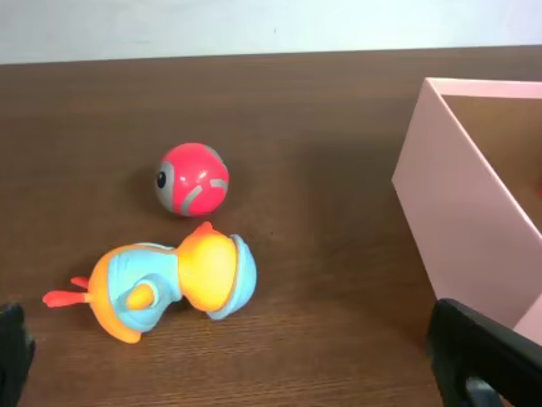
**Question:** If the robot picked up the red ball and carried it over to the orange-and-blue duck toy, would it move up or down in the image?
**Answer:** Down.

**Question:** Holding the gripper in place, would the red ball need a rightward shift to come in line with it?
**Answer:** Yes.

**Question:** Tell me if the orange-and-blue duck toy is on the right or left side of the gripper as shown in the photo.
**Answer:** Left.

